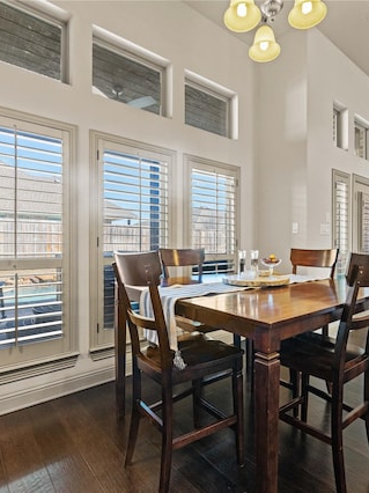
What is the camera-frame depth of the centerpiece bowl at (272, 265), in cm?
215.2
